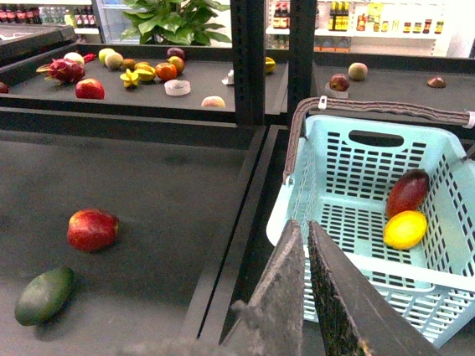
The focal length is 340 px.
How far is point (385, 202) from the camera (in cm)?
72.1
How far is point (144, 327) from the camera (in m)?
0.493
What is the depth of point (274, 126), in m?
0.932
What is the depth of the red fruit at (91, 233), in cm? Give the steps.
Physical size ≈ 7.9 cm
Endpoints: (90, 252), (94, 209)
Size in the image = √((94 − 90)² + (252 − 209)²) = 43 px
Distance from the camera = focal length × physical size / size in the image = 340 × 7.9 / 43 = 62.5 cm
